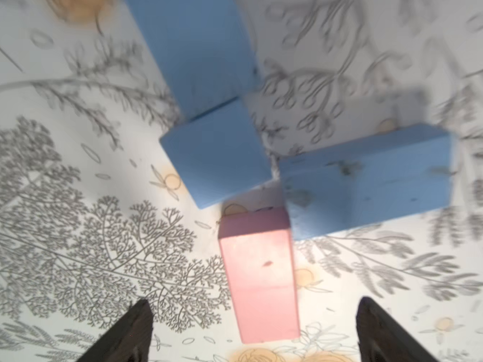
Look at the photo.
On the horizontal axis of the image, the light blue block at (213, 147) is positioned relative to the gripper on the left.
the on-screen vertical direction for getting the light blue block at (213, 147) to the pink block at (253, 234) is down
